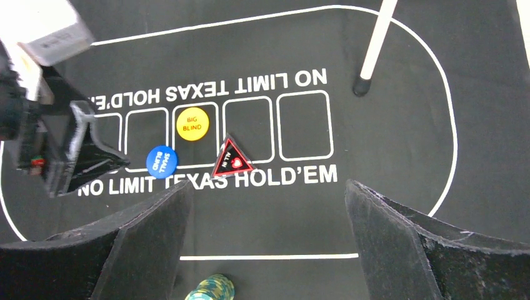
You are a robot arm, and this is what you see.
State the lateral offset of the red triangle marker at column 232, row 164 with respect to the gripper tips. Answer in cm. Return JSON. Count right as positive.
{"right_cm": -4.9}
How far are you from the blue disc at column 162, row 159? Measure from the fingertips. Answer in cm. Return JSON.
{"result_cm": 29.1}
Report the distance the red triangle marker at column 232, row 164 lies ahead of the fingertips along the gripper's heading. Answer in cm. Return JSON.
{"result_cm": 16.3}
